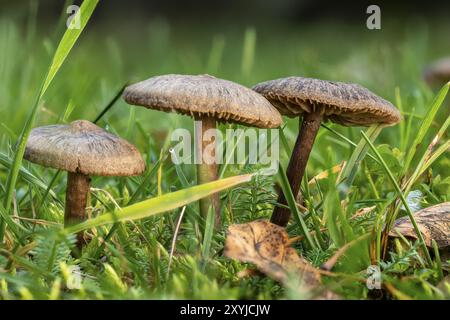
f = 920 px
[request] What does the green grass blade at (162, 202) measure across, in m?
[reply] Approx. 0.003 metres
[request] The mushroom at (205, 112) width, in m?
[reply] Approx. 0.035 metres
[request] How long do you think the mushroom cluster at (205, 110) is, in m?
[reply] Approx. 0.096 metres
[request] I need the width of the mushroom stem at (298, 163). Give it in m.
[reply] Approx. 0.005 metres
[request] how far between the brown fallen leaf at (272, 254) and the green grass blade at (162, 202)
Give it in m.
[reply] Approx. 0.029 metres
[request] Report the depth value at the green grass blade at (162, 202). Give it in m.
[reply] Approx. 0.220 metres
